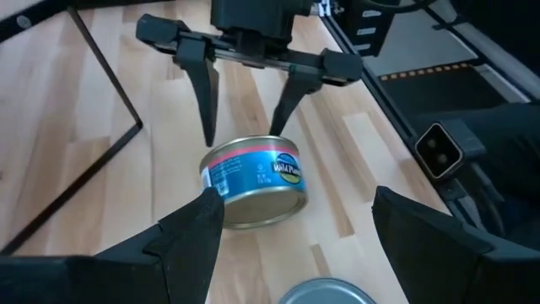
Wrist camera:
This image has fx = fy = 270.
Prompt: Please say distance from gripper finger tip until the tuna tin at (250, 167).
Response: 8.2cm

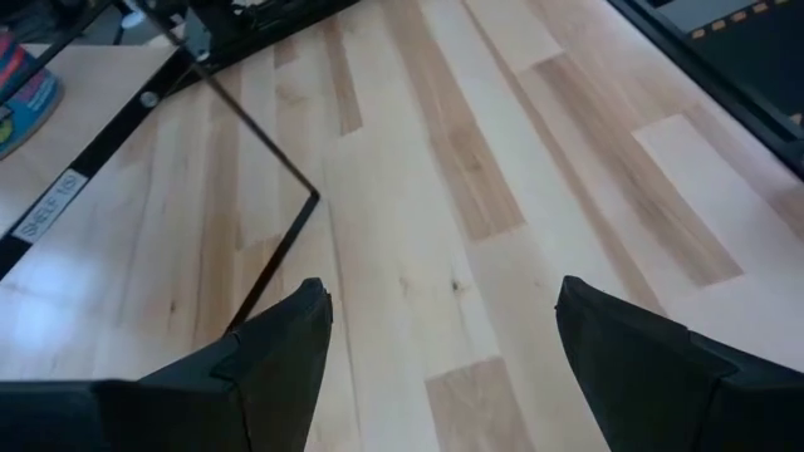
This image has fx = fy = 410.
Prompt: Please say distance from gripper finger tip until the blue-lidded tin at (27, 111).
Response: 25.3cm

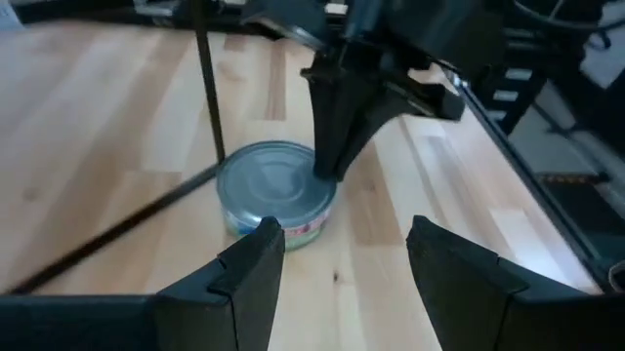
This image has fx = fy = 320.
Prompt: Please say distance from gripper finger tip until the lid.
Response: 12.1cm

